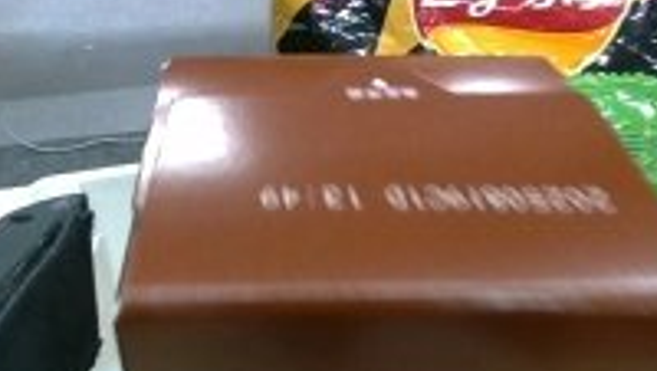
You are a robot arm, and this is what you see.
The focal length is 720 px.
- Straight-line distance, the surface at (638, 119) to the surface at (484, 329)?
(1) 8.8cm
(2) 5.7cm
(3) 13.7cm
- 3
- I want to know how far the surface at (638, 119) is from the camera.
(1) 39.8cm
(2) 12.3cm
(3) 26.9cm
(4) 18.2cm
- 4
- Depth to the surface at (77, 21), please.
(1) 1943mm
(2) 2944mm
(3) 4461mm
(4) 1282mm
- 1
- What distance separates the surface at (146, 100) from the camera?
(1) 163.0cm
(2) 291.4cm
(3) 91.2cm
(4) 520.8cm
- 1
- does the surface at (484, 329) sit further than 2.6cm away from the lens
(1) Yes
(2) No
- 1
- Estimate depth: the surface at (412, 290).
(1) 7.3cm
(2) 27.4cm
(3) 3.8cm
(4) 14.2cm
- 1
